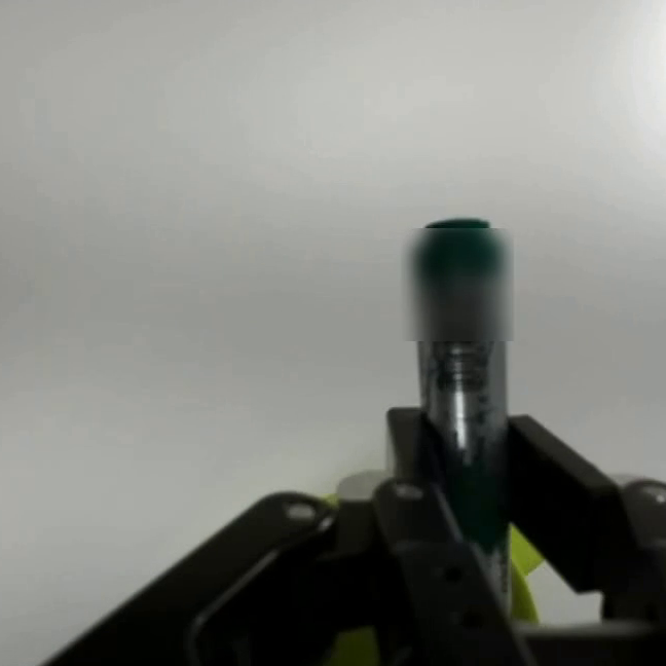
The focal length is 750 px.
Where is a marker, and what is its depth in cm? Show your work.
Position in the image: (460, 379)
Opposite edges: (423, 410), (507, 409)
Size in the image = sqrt((507 - 423)^2 + (410 - 409)^2) = 84 px
True size ≈ 1.7 cm
Depth = focal length * true size / size in the image = 750 * 1.7 / 84 = 15.2 cm
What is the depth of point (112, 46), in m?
0.316
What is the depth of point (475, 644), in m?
0.084
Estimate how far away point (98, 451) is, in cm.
27.1
